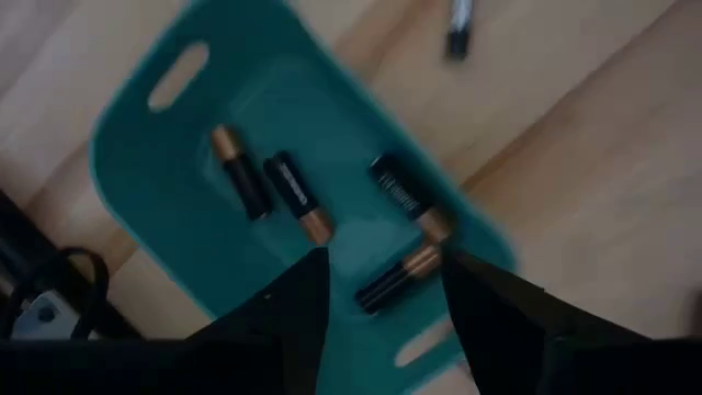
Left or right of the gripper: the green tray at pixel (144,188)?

left

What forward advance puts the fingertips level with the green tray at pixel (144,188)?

approximately 1.9 inches

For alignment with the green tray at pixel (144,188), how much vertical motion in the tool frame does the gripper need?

up by 0.3 inches

